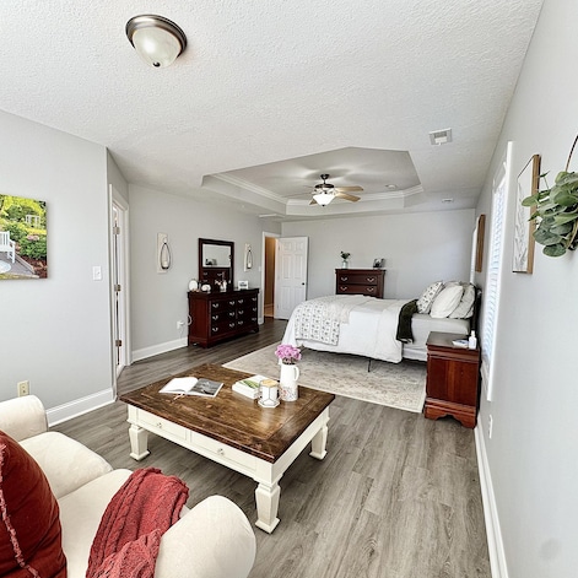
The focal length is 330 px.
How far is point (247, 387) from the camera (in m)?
2.157
